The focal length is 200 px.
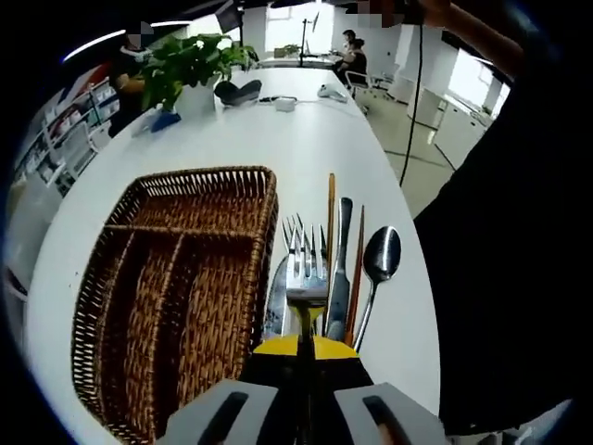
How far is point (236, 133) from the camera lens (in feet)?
1.225

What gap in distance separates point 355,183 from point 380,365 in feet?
0.828

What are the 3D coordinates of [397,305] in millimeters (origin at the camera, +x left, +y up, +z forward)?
(-98, -70, 188)

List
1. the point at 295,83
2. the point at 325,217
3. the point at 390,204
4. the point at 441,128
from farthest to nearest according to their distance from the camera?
the point at 441,128 > the point at 295,83 > the point at 390,204 > the point at 325,217

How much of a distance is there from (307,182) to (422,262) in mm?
199

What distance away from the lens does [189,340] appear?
150mm

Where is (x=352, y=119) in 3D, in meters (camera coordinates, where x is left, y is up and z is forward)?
(-0.122, 0.329, 0.445)

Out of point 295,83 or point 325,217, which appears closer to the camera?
point 325,217

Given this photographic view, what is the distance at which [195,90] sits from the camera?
0.387 metres

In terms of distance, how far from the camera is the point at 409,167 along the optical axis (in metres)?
1.596

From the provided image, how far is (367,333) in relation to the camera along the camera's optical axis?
17.2 cm

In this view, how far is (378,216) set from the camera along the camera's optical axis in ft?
0.837

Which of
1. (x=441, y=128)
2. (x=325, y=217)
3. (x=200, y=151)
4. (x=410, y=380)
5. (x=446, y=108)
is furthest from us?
(x=441, y=128)

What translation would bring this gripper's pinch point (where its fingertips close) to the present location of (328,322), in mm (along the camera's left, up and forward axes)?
(-23, -27, 51)

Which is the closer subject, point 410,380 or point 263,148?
point 410,380

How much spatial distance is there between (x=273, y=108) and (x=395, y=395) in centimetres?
62.7

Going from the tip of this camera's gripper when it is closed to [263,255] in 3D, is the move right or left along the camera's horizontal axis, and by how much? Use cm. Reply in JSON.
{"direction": "left", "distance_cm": 3.8}

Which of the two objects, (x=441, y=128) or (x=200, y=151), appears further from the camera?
(x=441, y=128)

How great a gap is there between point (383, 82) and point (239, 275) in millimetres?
4853

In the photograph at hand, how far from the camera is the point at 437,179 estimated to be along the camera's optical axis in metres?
1.553

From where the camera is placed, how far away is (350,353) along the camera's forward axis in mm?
83

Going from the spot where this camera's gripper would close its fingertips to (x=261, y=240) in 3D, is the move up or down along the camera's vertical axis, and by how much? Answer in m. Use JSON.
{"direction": "up", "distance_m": 0.051}

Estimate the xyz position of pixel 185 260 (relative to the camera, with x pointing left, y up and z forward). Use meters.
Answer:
(0.127, -0.020, 0.175)

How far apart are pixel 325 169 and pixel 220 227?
0.189m

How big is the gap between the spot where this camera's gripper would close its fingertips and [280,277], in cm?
7.7

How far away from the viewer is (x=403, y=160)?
1.637 m

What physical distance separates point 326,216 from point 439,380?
9.84 inches
